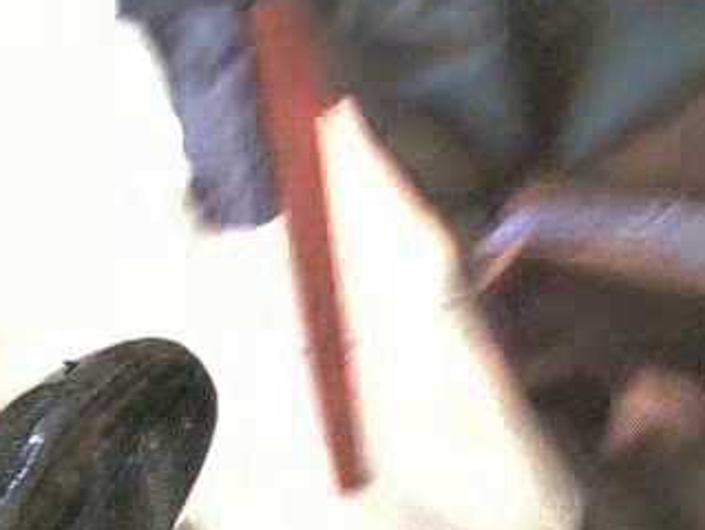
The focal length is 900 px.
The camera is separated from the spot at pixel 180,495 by 96 millimetres.
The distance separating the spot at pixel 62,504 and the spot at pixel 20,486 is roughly 3 millimetres.
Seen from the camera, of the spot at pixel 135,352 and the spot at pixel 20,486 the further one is the spot at pixel 135,352.
